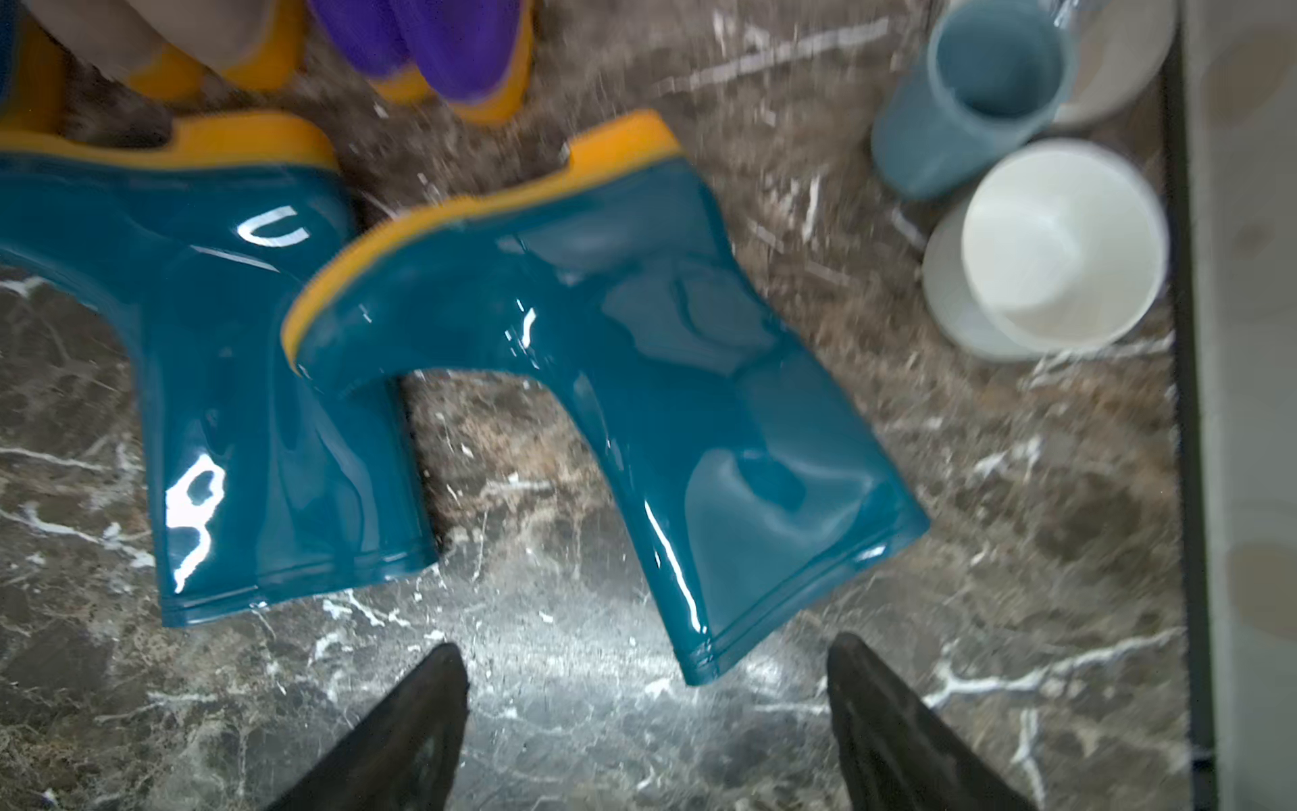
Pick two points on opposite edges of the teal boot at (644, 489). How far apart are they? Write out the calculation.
Physical span ≈ 26.5 cm
Endpoints: (450, 202), (751, 647)
Apparent span = √((751 − 450)² + (647 − 202)²) = 537 px
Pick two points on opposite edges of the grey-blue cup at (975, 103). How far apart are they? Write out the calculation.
Physical span ≈ 6.7 cm
Endpoints: (918, 62), (1027, 140)
Apparent span = √((1027 − 918)² + (140 − 62)²) = 134 px
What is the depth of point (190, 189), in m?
0.260
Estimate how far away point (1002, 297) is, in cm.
29.3
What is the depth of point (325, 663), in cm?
29.6
